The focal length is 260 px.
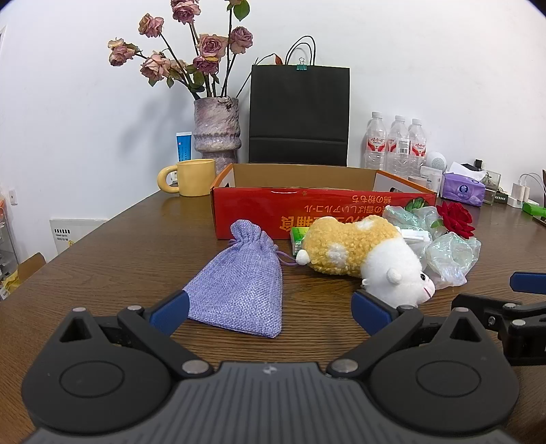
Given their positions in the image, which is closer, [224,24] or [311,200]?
[311,200]

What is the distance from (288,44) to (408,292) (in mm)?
754

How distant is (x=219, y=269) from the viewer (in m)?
0.237

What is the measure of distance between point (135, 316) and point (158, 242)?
0.876ft

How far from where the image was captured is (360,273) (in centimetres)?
23.3

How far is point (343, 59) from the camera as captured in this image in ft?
2.060

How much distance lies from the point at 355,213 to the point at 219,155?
0.448m

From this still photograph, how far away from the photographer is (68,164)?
78.6cm

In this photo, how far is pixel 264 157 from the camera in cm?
63.6

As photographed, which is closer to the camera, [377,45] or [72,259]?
[72,259]

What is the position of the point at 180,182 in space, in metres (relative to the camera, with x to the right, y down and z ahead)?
(-0.210, -0.108, 0.556)

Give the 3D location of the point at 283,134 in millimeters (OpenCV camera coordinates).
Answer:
(32, -239, 609)

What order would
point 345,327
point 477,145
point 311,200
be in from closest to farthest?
1. point 345,327
2. point 311,200
3. point 477,145

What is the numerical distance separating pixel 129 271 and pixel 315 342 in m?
0.214

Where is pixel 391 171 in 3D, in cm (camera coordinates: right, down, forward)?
(37.0, -17.7, 71.3)

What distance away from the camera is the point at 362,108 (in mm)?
681

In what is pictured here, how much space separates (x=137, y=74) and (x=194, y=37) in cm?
35.0

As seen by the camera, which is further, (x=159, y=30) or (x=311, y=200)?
(x=159, y=30)

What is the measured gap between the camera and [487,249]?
1.009 feet

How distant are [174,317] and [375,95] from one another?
0.802 meters

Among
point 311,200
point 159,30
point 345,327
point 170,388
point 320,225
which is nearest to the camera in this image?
point 170,388

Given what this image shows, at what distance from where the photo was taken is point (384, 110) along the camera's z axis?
2.224 feet

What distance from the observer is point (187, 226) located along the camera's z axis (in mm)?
384
